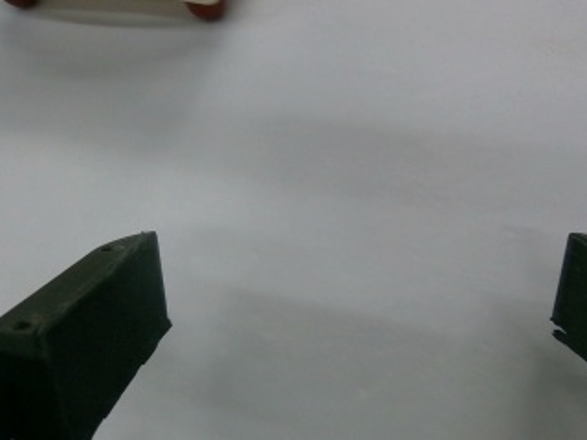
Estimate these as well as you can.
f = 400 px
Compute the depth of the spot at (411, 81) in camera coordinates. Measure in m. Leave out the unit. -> 0.144
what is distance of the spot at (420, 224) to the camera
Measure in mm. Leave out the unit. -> 119
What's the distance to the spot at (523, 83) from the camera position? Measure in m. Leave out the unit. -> 0.137
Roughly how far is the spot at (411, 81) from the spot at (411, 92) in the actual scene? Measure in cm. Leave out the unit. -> 0.5
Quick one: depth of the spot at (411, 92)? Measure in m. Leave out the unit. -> 0.142
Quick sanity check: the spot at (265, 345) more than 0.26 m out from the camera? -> no
